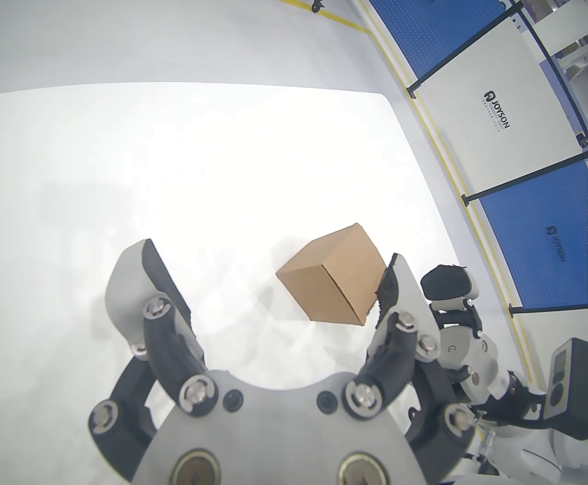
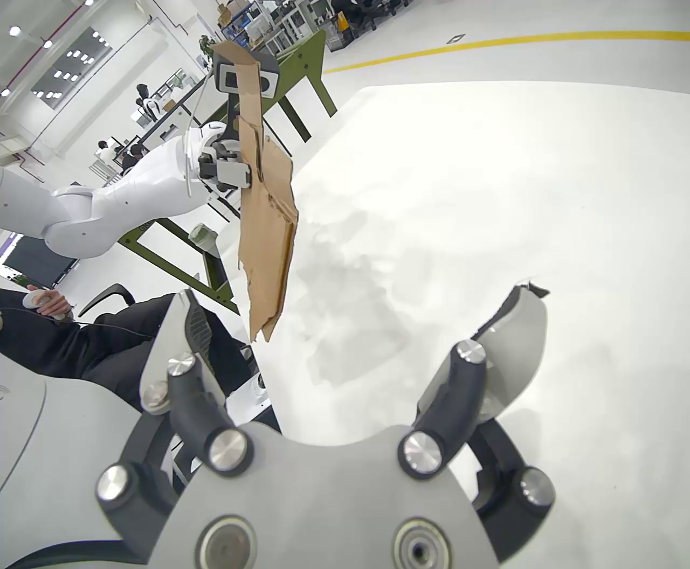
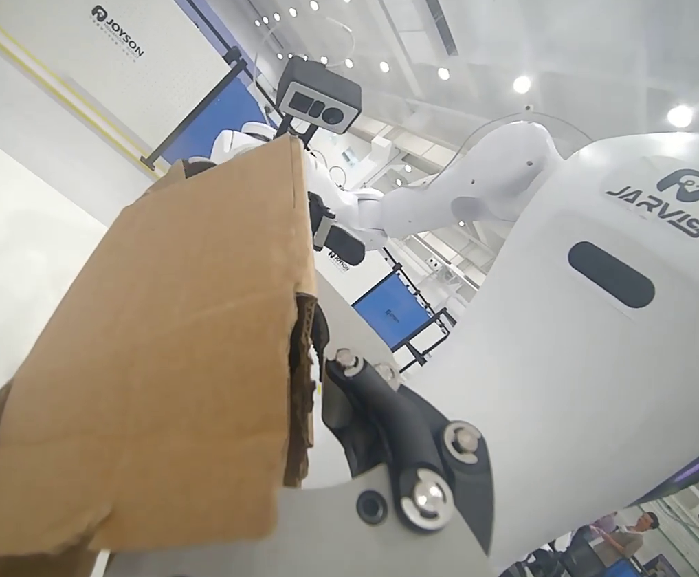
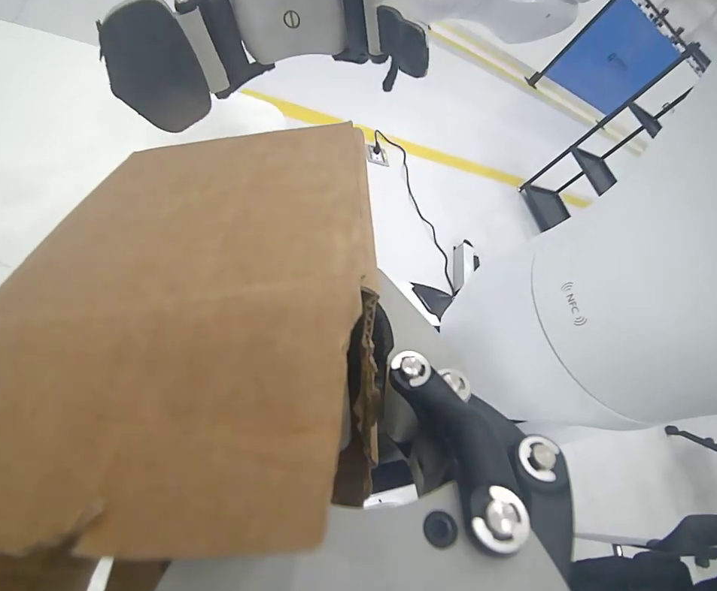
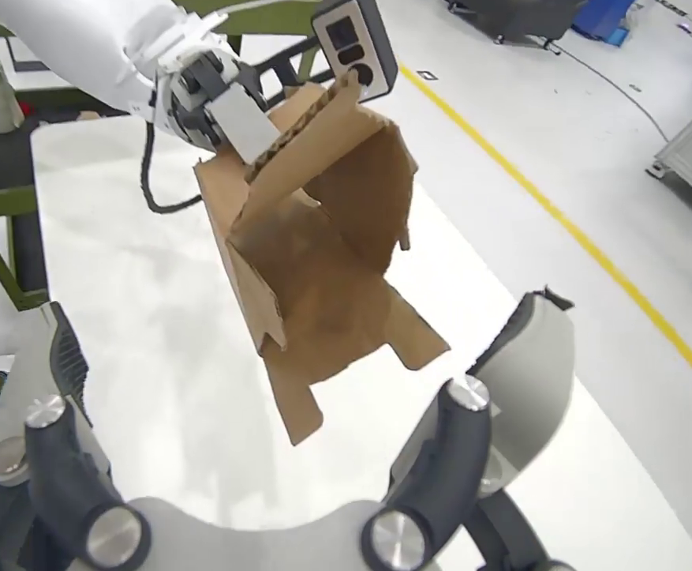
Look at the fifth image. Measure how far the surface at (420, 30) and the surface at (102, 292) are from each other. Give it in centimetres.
I get 359.9 centimeters.
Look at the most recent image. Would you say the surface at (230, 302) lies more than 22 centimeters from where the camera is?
yes
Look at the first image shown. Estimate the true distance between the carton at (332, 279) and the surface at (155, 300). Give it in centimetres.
Around 16.1 centimeters, point to point.
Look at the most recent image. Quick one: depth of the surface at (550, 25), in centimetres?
381.0 centimeters or so.
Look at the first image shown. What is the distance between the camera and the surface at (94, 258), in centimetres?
17.6 centimeters from the camera.
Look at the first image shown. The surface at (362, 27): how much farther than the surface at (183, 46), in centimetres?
About 127.8 centimeters further away.
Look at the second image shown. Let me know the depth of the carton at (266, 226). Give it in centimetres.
I'd say 19.9 centimeters.
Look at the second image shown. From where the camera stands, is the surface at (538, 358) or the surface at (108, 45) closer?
the surface at (538, 358)
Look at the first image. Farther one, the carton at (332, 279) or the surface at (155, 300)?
It's the carton at (332, 279).
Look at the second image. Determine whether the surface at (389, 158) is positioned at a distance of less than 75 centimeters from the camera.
yes
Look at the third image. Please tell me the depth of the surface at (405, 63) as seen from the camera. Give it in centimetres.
That's 557.6 centimeters.
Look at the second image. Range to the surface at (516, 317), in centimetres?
It's 7.8 centimeters away.
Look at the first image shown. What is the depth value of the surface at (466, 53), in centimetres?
The depth is 194.3 centimeters.
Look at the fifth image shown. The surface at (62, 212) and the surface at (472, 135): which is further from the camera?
The surface at (472, 135), by depth.
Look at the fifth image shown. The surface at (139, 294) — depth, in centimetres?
About 41.4 centimeters.
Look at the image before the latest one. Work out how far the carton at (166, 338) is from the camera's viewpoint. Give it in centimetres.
The depth is 5.8 centimeters.
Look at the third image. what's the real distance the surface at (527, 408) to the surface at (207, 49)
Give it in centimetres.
Roughly 293.9 centimeters.
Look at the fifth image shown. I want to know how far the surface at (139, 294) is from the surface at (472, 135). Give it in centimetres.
Roughly 229.7 centimeters in a straight line.
